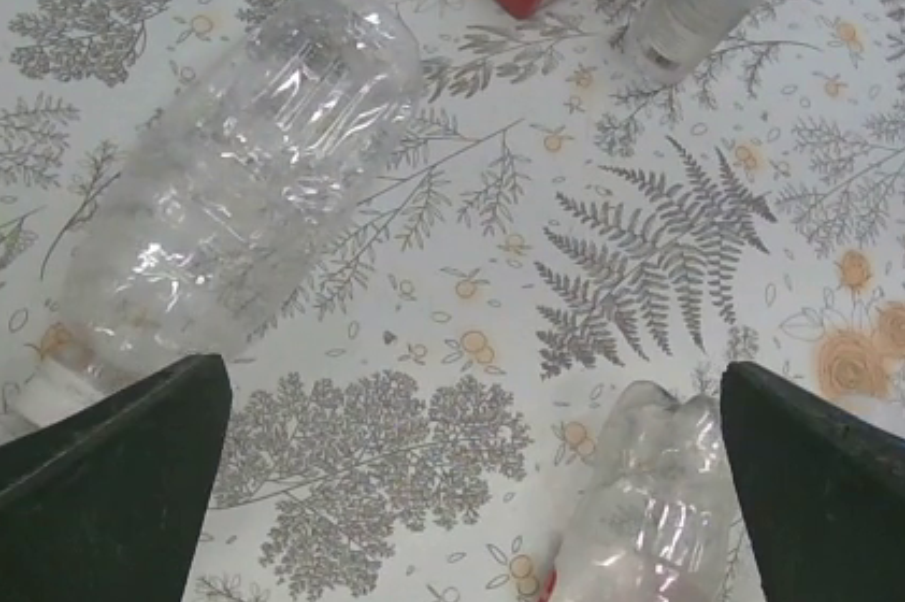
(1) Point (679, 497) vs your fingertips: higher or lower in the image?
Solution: In the image, point (679, 497) appears lower than the fingertips.
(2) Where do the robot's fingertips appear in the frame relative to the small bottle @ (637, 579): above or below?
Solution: The robot's fingertips appear above the small bottle @ (637, 579) in the frame.
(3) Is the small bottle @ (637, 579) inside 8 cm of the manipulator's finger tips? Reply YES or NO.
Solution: NO
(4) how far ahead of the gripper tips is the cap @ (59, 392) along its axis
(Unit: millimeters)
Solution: 68 mm.
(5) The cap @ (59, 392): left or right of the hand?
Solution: I'm going with left.
